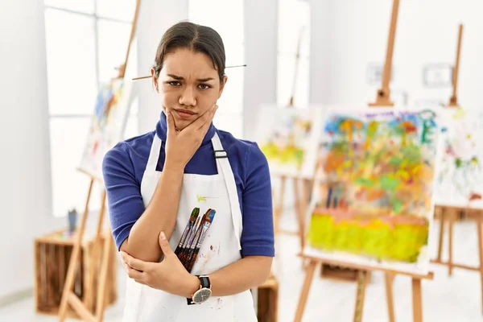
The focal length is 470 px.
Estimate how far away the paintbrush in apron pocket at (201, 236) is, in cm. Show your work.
Endpoints: (211, 208), (186, 269)
True size ≈ 15.1 cm
Apparent size = √((211 − 186)² + (269 − 208)²) = 66 px
Depth = focal length × true size ÷ apparent size = 470 × 15.1 ÷ 66 = 107.5 cm
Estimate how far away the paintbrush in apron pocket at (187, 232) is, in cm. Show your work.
Endpoints: (198, 207), (177, 255)
True size ≈ 12.0 cm
Apparent size = √((198 − 177)² + (255 − 207)²) = 52 px
Depth = focal length × true size ÷ apparent size = 470 × 12.0 ÷ 52 = 108.5 cm
